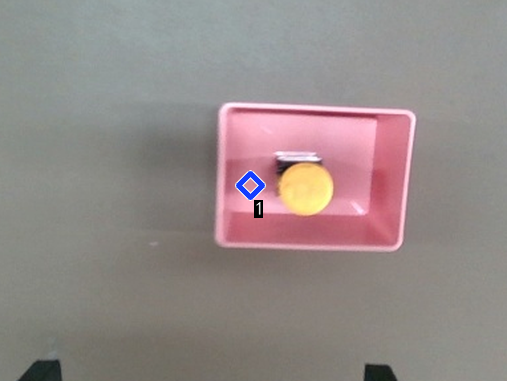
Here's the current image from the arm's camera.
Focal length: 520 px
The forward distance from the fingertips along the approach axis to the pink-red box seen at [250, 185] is 12 inches.
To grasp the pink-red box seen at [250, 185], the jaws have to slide right.
